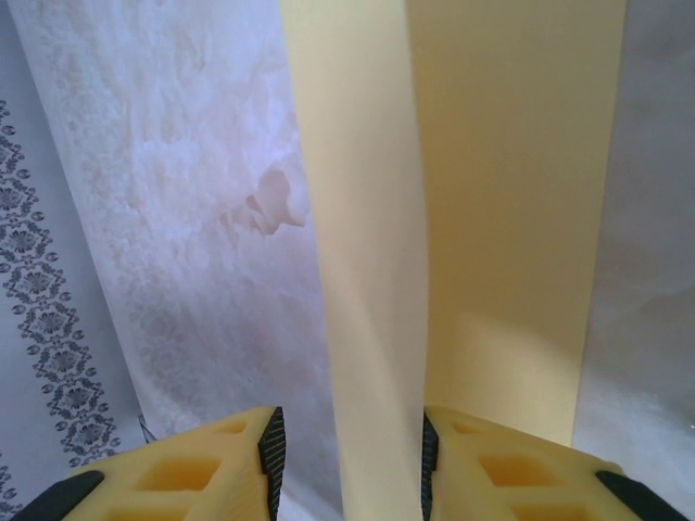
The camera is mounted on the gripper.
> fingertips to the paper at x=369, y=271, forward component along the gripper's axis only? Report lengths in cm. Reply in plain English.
The approach-axis offset between the TCP and the paper at x=369, y=271 is 6.5 cm.
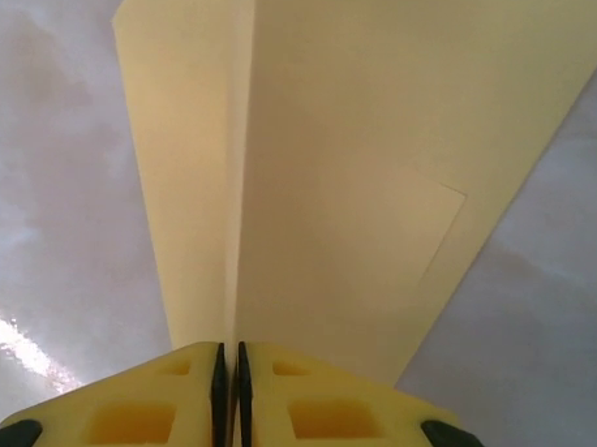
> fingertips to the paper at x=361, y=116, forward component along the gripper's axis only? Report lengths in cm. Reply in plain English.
The approach-axis offset between the TCP and the paper at x=361, y=116 is 3.2 cm.
